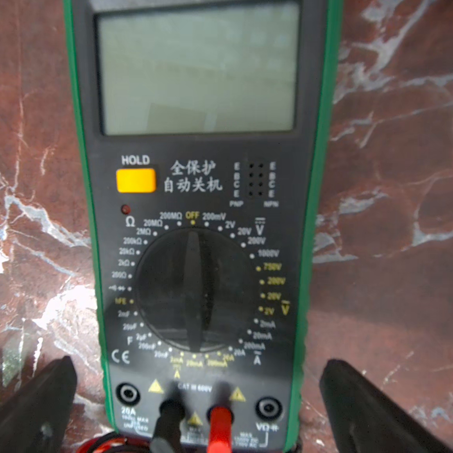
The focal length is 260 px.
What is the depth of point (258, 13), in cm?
7.8
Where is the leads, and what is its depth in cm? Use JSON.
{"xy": [219, 418], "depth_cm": 9.9}
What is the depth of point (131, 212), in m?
0.091
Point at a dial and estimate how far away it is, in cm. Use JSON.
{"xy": [195, 289], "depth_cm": 9.2}
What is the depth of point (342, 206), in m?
0.108
